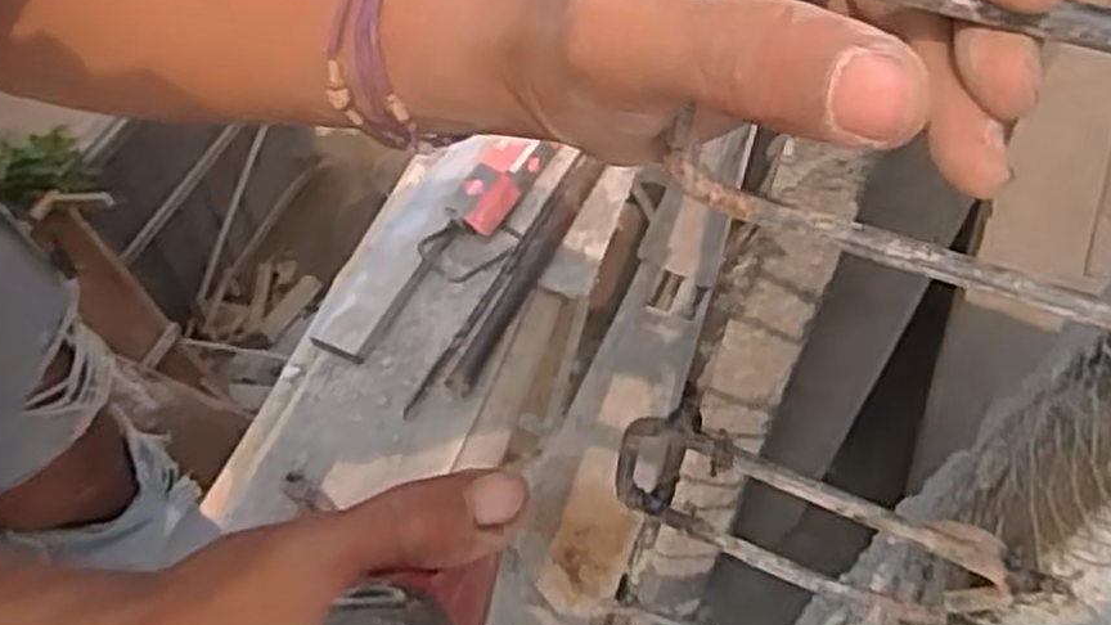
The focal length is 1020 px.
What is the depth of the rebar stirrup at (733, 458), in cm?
39.6
